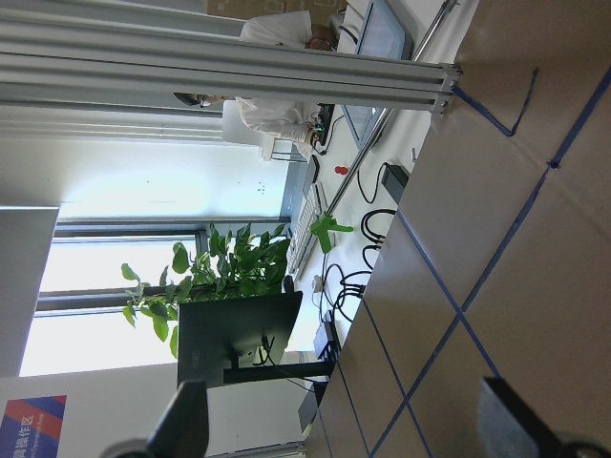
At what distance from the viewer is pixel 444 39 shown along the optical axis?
0.780m

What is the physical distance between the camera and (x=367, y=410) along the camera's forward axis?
0.942 meters

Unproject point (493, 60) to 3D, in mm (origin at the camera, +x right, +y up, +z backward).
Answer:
(236, 214, -564)

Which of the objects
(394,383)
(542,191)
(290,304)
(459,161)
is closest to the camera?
(542,191)

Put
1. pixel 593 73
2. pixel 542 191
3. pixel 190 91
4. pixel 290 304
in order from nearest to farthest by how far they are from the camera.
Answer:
pixel 593 73 < pixel 542 191 < pixel 190 91 < pixel 290 304

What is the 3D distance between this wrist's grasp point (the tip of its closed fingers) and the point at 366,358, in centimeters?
81.8

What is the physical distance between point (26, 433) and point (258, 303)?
77.45 inches

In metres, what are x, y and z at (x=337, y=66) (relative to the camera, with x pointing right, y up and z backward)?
(0.038, 0.209, -0.569)

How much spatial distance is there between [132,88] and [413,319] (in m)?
0.554

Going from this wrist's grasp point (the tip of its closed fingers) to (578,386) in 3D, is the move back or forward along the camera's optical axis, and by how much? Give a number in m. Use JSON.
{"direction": "forward", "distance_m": 0.294}

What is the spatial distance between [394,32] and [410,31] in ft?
0.100

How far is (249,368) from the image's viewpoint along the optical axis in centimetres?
127.0

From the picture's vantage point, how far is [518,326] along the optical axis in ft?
1.742

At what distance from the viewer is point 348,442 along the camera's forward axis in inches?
41.11

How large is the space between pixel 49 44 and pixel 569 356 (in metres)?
0.645

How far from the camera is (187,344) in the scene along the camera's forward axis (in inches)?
46.25

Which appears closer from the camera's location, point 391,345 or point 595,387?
point 595,387

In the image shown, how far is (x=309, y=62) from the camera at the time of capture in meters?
0.558

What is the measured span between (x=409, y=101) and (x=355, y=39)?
58.0cm

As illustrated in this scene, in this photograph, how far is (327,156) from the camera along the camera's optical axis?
1.339 meters

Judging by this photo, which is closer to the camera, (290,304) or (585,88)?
(585,88)

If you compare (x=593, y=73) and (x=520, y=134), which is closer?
(x=593, y=73)

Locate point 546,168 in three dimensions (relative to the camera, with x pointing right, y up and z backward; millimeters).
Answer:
(263, 67, -488)

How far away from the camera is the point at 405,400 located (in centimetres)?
79.1

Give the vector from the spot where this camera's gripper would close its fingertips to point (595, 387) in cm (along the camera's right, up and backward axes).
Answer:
(27.2, -10.0, -27.6)

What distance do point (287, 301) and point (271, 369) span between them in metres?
0.246

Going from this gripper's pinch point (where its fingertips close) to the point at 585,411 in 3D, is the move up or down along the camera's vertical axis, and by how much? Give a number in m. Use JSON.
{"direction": "down", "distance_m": 0.127}
